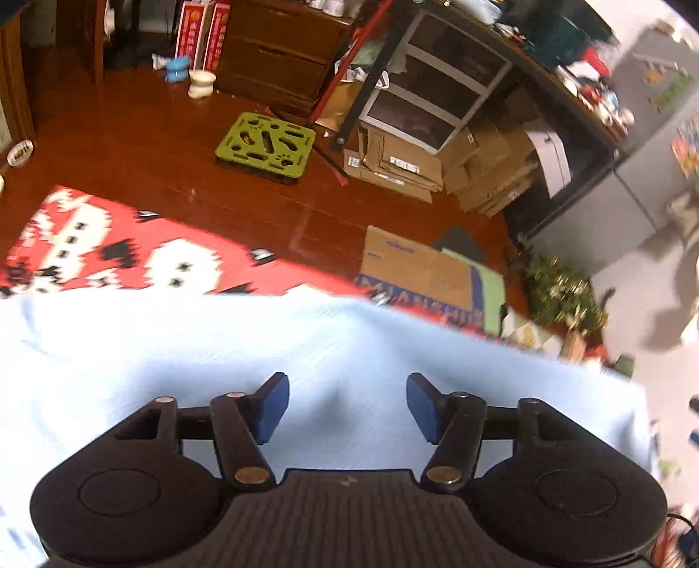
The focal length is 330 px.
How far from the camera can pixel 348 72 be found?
94.2 centimetres

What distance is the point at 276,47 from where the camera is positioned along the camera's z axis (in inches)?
35.97

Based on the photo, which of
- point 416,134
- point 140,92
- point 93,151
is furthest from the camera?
point 416,134

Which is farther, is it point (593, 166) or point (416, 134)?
point (416, 134)

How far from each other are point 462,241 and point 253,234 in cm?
79.5

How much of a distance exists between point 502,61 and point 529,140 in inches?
14.57

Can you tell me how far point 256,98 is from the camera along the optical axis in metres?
1.113

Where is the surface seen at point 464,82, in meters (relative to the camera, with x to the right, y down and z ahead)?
(0.477, -0.950, 1.075)

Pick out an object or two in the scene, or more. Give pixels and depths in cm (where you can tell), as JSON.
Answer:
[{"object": "green mat", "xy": [266, 143], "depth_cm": 98.0}, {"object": "flattened cardboard box", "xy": [411, 265], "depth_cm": 103.9}, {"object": "pale blue garment", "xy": [218, 349]}]

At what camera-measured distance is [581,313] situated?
49.54 inches

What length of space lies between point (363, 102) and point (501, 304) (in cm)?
89.3

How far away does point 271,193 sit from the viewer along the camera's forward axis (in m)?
0.965

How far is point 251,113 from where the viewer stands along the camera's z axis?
3.330 ft

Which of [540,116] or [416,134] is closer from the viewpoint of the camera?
[540,116]

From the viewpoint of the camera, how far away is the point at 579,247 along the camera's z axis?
1.262m

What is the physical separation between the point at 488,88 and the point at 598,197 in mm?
654

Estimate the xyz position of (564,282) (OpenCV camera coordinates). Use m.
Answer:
(0.953, -0.113, 1.230)

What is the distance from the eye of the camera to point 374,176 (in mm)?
1162
